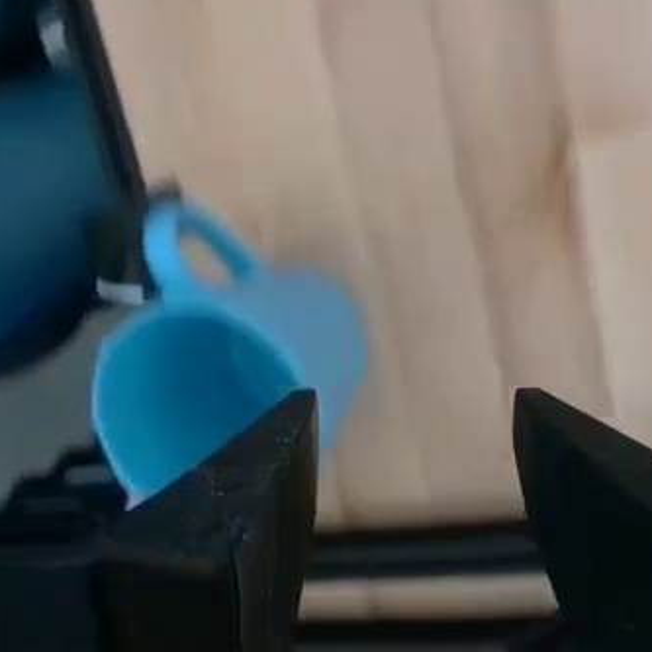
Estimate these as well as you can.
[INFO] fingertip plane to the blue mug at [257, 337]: 8.8 cm
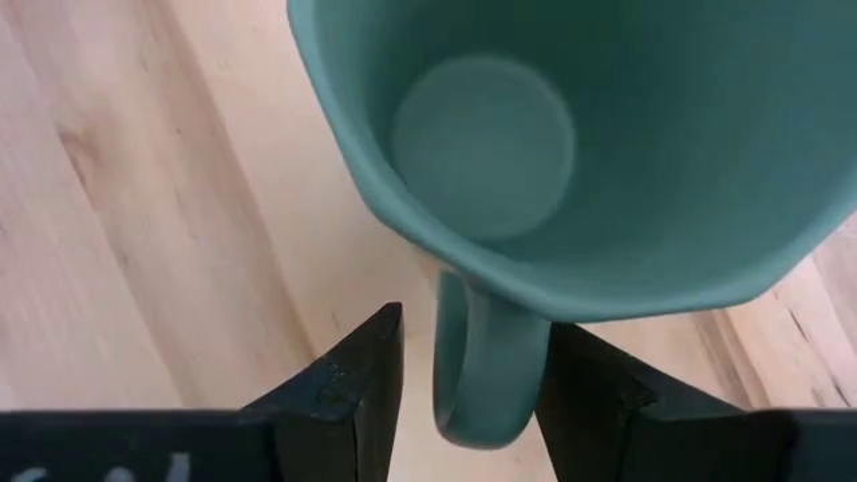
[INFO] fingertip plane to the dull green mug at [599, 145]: 4.1 cm
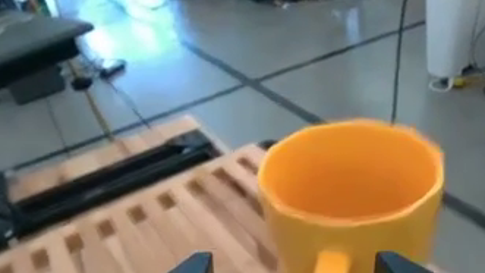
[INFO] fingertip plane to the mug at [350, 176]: 15.3 cm
